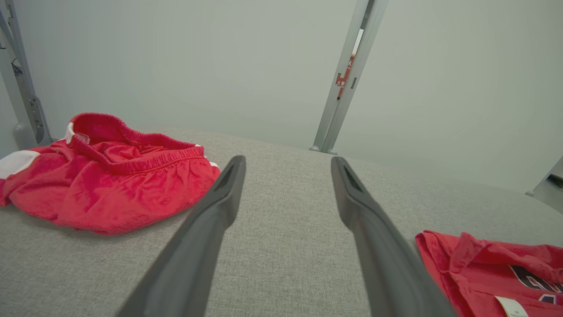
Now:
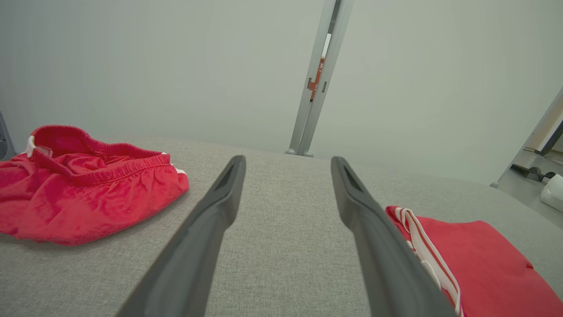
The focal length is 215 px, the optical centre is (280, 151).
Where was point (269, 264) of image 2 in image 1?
[305, 267]
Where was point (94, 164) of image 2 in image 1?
[129, 153]
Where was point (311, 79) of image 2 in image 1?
[340, 74]
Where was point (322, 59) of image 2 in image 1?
[352, 55]
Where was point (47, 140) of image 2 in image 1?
[85, 127]
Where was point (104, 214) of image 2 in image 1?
[141, 205]
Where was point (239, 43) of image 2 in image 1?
[268, 36]
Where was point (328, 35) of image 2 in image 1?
[360, 31]
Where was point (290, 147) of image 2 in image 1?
[314, 144]
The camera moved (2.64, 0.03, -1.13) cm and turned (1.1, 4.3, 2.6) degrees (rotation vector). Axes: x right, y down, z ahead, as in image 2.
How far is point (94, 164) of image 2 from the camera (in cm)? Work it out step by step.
Same point in image 1: (129, 153)
Lens distortion: too large to triangulate
Depth ≈ 27.6 cm
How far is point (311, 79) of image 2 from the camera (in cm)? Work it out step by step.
Same point in image 1: (340, 74)
Lens distortion: small
Corrected for the turn = (340, 74) rotated by (-1.1, -4.3, -2.6) degrees = (319, 78)
Parallax in x = 319 − 311 = 8 px, too small to triangulate
Depth ≈ 68.4 cm
